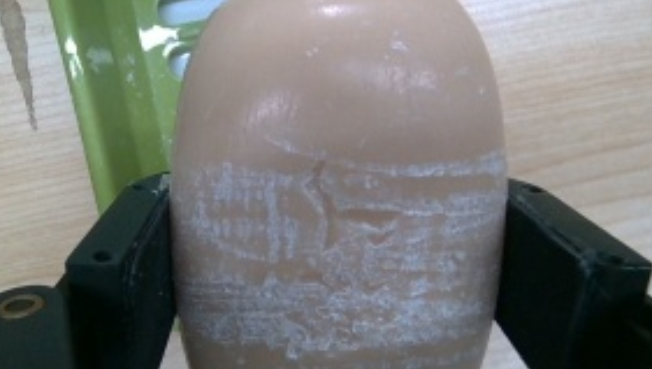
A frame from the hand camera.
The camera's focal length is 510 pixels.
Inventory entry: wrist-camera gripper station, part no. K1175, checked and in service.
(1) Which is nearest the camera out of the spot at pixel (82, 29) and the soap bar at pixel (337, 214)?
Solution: soap bar
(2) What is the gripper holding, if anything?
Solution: A tan, rounded bar, likely soap
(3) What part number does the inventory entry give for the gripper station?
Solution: The entry gives part number K1175.
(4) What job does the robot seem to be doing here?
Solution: It seems to be picking up or putting down a bar of soap beside a green holder.
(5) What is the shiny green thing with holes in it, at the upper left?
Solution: A green plastic tray or dish
